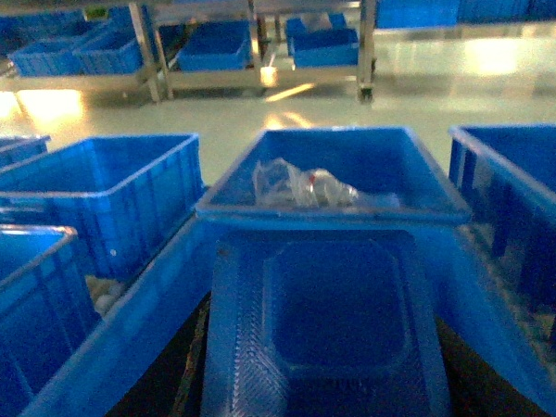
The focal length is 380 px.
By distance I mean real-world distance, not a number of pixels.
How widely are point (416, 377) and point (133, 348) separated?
1.041 feet

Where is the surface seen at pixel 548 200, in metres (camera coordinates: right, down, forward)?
(0.327, -0.010, 0.448)

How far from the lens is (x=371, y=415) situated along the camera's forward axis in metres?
0.061

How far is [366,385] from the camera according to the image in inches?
2.53

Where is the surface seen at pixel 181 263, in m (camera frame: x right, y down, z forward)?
(-0.110, 0.063, 0.423)

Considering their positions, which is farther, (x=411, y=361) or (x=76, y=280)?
(x=76, y=280)

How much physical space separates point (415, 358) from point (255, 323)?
3.0 centimetres

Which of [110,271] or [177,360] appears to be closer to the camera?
[177,360]

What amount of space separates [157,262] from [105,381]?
5.17 inches

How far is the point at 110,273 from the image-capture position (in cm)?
63.5

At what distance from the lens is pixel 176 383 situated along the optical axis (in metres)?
0.062

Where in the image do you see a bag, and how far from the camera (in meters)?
(299, 187), 0.680 meters

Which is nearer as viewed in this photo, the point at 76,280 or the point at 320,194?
the point at 76,280

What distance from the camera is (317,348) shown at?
2.66 inches

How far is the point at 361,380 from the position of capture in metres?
0.065

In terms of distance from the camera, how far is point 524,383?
0.237 m

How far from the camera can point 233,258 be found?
7.5 centimetres

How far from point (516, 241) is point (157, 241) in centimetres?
61.7
